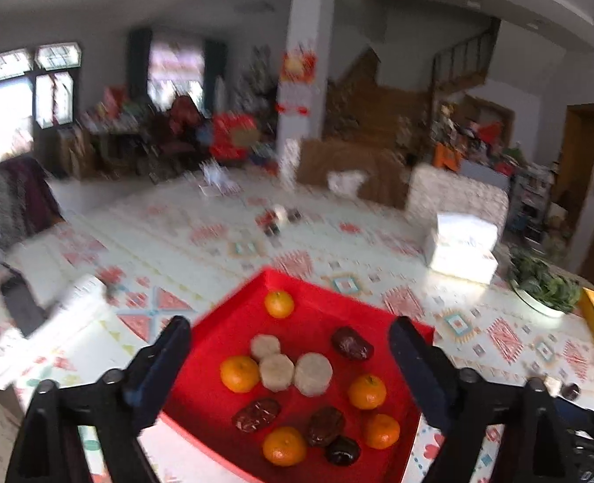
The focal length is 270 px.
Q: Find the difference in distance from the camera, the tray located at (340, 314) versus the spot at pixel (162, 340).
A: 24 centimeters
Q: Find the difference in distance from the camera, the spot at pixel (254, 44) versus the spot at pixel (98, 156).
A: 186 centimeters
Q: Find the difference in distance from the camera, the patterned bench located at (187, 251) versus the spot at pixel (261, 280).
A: 8 centimeters
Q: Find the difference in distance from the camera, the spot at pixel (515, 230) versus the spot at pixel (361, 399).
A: 270 centimeters
